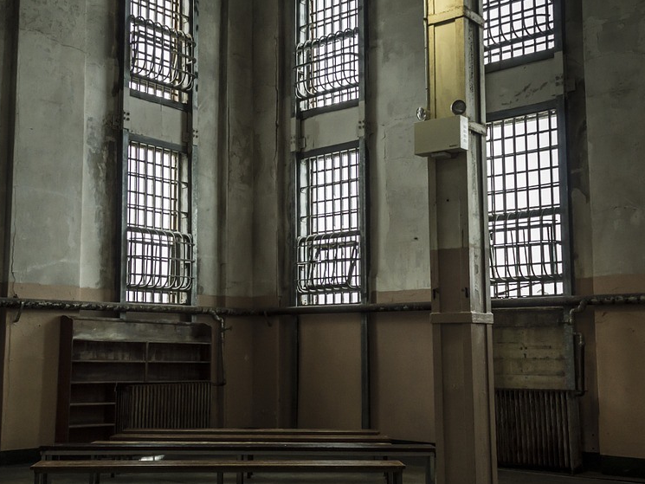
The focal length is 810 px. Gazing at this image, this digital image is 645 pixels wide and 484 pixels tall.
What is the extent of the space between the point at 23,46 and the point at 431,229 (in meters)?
6.25

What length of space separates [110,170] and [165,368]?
2.90 metres

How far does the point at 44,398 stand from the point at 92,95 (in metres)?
4.11

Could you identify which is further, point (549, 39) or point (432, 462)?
point (549, 39)

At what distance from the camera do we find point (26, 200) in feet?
32.9

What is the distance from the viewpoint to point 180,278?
11934 mm

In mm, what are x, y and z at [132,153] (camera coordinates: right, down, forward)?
(-2731, -1270, 11598)

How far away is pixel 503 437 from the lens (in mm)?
10142

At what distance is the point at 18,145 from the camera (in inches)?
394

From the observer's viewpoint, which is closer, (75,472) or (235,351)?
(75,472)

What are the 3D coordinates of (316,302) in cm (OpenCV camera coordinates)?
(-10, 92, 1239)

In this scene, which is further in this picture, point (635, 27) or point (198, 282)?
point (198, 282)

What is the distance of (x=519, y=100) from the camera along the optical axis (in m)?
10.6

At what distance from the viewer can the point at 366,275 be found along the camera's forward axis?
11609mm

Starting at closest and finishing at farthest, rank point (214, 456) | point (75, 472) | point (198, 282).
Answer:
1. point (75, 472)
2. point (214, 456)
3. point (198, 282)

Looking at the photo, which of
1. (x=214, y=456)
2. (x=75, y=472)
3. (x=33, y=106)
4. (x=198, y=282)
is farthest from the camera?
(x=198, y=282)

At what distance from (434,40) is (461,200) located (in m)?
1.41

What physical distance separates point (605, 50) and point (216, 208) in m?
5.94

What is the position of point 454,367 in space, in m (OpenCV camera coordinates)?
(1.06, 1.01, 6.61)

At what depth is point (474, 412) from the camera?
253 inches

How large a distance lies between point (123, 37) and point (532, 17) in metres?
5.53

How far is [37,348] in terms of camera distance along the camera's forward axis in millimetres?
10133

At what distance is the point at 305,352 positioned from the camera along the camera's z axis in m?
12.3
